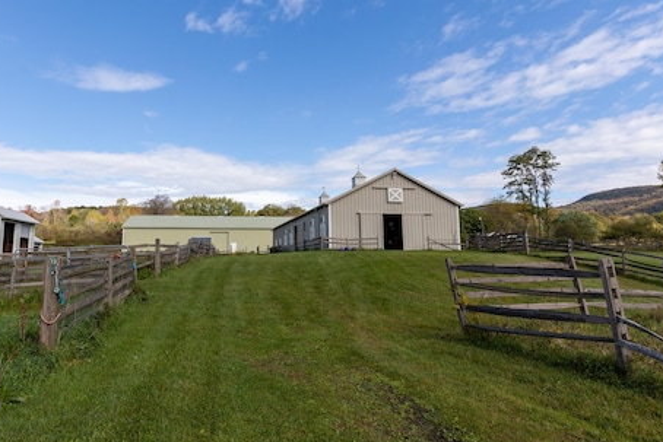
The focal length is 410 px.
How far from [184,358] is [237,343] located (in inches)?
49.4

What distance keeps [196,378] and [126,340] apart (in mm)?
2420

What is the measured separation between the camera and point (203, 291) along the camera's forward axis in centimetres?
1313

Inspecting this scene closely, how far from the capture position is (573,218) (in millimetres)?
59717

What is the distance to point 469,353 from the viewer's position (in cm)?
724

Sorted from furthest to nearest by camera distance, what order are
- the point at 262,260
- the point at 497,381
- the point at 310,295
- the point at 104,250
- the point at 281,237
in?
the point at 281,237
the point at 262,260
the point at 104,250
the point at 310,295
the point at 497,381

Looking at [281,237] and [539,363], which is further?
[281,237]

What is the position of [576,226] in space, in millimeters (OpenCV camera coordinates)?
(31112, 730, 57336)

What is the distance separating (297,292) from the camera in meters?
13.7

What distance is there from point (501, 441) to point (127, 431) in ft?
12.0

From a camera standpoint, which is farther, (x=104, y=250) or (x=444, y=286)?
(x=104, y=250)

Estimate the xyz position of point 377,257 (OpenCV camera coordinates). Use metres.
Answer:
(2.26, 1.90, 21.72)

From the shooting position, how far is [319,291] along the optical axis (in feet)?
46.1

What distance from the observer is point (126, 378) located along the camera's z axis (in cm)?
527

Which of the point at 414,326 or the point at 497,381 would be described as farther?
the point at 414,326

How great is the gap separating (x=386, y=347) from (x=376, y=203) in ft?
73.2

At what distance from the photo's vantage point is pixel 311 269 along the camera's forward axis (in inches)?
743

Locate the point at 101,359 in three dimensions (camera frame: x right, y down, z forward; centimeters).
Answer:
(-356, 215, 600)

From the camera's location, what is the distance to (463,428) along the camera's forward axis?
4.49 m

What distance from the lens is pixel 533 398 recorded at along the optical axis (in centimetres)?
540

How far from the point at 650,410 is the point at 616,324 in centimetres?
143

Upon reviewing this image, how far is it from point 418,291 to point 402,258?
24.4 feet

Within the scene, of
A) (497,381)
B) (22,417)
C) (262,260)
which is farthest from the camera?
(262,260)
